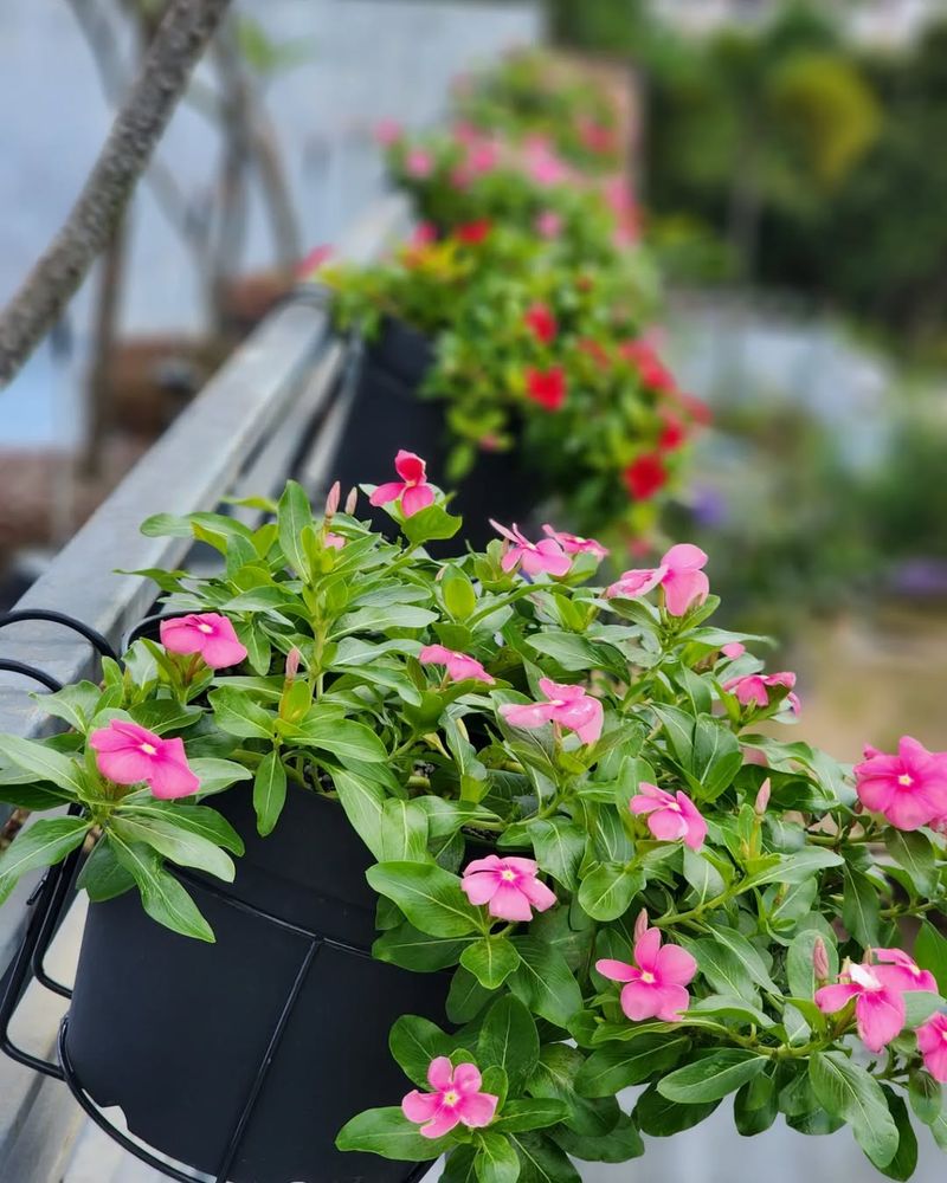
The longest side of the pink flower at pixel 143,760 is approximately 0.04m.
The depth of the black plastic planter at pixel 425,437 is 1.87m.
